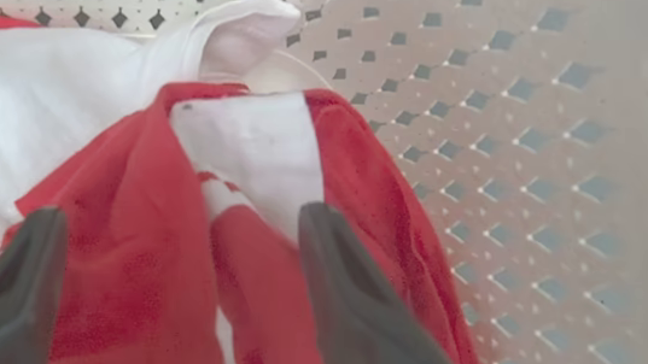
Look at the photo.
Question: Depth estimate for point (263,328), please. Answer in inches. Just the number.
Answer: 5.0

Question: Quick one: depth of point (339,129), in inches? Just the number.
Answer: 6.9

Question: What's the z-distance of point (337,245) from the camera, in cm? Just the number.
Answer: 10.2

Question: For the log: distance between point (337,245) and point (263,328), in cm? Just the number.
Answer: 3.6

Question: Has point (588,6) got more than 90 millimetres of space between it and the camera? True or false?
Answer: true

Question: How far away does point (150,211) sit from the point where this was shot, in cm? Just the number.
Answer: 12.6

